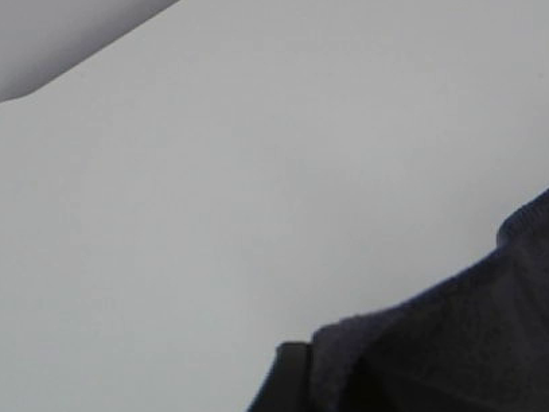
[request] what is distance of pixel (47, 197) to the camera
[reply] 76.4 centimetres
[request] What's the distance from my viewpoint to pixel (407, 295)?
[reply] 54.3 centimetres
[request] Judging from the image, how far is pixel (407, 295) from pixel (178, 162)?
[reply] 30.7 centimetres
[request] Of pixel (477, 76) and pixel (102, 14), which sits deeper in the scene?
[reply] Pixel (102, 14)
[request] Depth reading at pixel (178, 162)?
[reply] 72.8 centimetres
